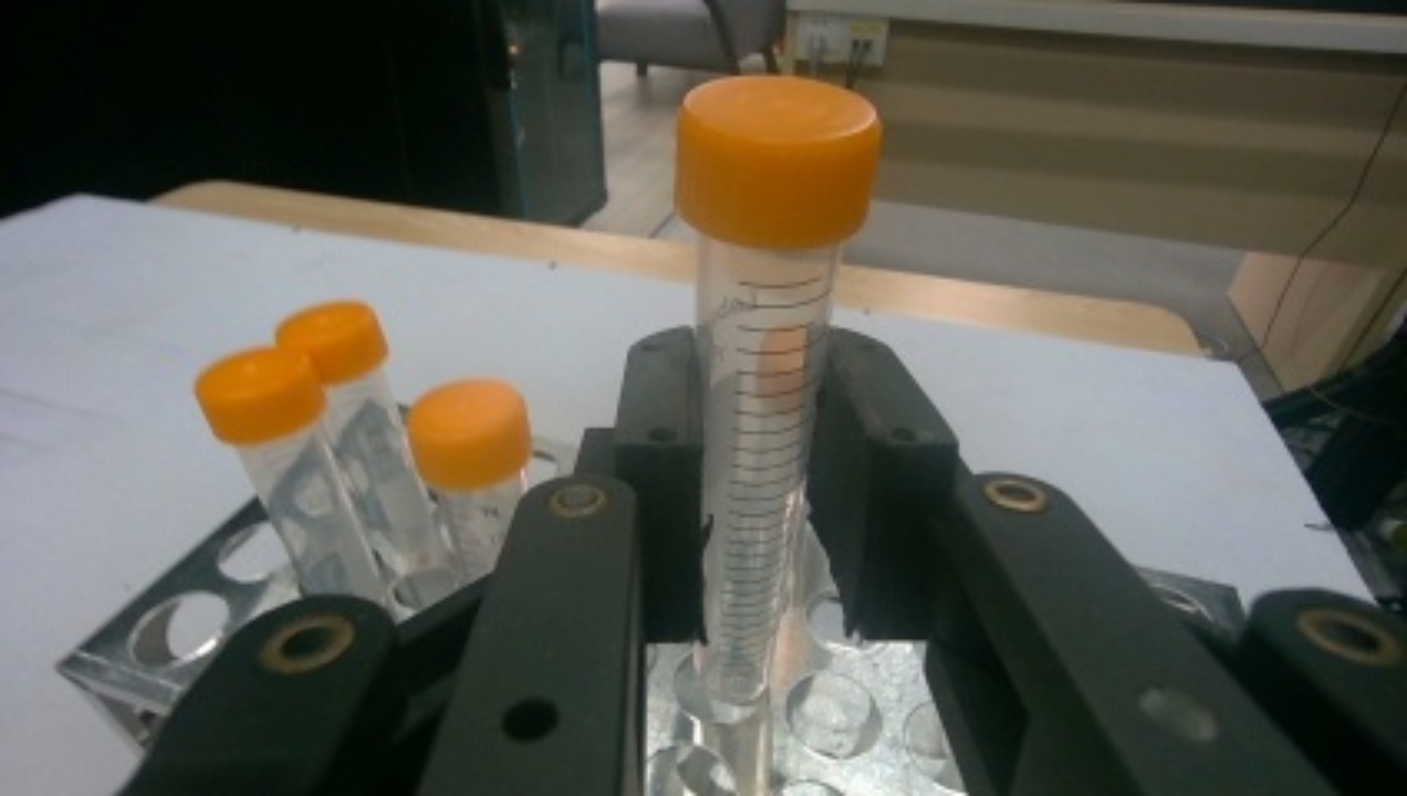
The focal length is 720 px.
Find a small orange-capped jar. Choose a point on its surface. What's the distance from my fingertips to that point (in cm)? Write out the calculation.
Where the fingertips would meet: at (759, 440), depth: about 11.2 cm
Small orange-capped jar: at (472, 436), depth: about 12.1 cm
Forward = object depth - fingertip depth = 12.1 - 11.2 = 0.9 cm
Right of the fingertips: about -4.7 cm
Down from the fingertips: about 0.0 cm
Distance = sqrt(forward^2 + right^2 + down^2) = sqrt(0.9^2 + (-4.7)^2 + 0.0^2) = 4.8 cm
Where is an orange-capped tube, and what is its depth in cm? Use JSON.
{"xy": [784, 190], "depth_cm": 6.4}
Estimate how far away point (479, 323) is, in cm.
41.0
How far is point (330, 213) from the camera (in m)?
0.58
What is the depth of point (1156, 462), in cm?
32.1
